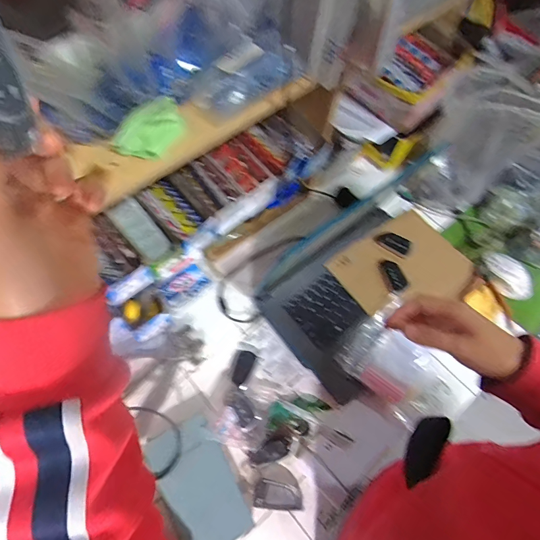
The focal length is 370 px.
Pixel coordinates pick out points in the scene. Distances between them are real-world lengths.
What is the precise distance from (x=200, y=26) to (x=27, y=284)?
15.88 inches

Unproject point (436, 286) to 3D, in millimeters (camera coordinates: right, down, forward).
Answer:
(304, 29, 675)

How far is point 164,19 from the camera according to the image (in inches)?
16.92

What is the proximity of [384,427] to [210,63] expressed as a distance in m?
0.583

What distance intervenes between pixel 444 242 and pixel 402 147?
8.37 inches

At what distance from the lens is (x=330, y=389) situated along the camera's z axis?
23.95 inches

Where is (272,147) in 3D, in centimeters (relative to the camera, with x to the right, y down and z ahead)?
(0.4, -21.2, 63.7)

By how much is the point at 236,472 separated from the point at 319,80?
1.862 ft

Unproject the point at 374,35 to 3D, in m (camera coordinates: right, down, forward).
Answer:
(0.129, -0.290, 0.457)

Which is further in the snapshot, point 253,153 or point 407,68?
point 407,68

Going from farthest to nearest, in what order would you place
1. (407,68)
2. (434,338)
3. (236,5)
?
(407,68), (236,5), (434,338)

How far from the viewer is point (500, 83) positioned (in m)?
0.644

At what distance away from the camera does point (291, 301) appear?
0.664 metres

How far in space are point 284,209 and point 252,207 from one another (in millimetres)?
174

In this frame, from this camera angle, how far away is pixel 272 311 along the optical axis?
658 mm

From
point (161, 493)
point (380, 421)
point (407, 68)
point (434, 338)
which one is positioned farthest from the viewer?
point (407, 68)

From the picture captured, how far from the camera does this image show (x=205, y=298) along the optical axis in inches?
26.12

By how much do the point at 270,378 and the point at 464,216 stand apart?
0.526 meters

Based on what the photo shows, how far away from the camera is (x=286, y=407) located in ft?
1.947

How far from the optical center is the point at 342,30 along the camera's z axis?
43.3 cm

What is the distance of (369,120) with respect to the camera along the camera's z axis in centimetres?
65.9

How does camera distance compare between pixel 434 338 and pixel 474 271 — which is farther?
pixel 474 271

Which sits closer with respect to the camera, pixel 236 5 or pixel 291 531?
pixel 236 5
